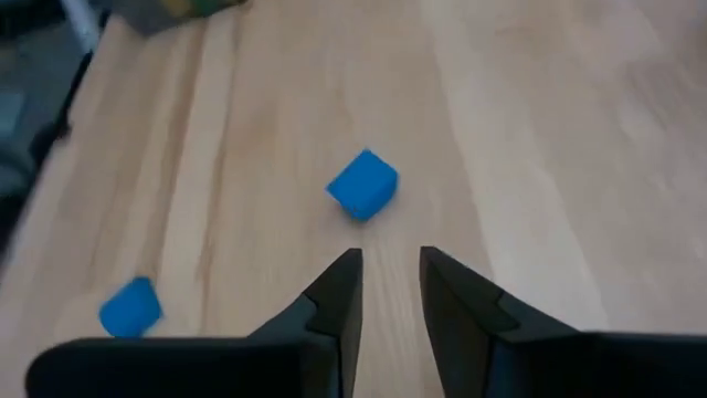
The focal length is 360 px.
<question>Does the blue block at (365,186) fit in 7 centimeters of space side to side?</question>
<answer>Yes</answer>
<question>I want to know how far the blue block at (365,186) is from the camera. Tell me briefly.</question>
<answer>About 22.4 centimeters from the camera.</answer>
